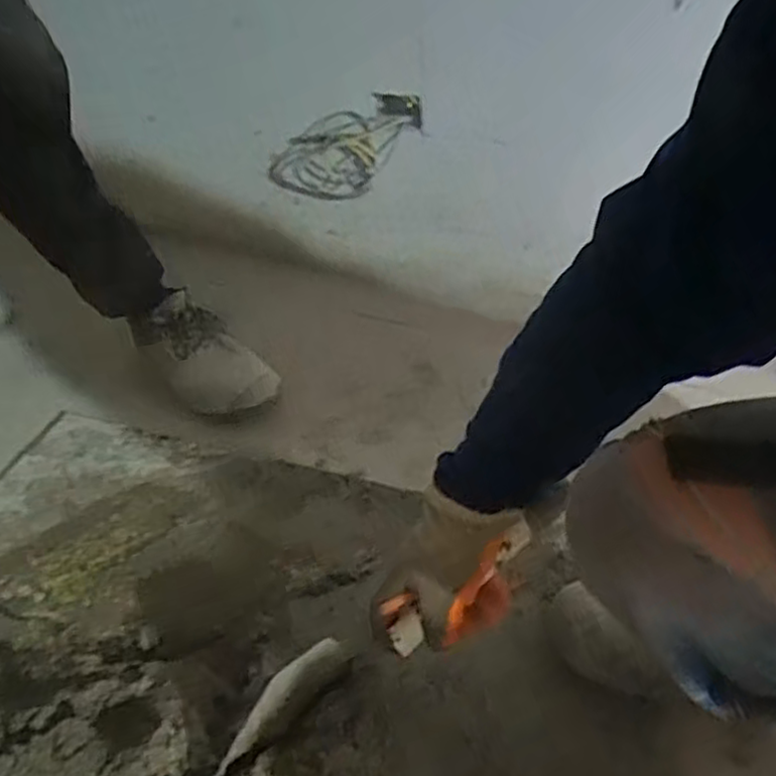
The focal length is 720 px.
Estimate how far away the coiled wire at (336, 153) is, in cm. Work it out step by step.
Edges: (269, 180), (422, 104)
Actual span: about 26.1 cm
Apparent span = sqrt((422 - 269)^2 + (180 - 104)^2) = 171 px
Distance from the camera = focal length * actual span / apparent span = 720 * 26.1 / 171 = 109.9 cm
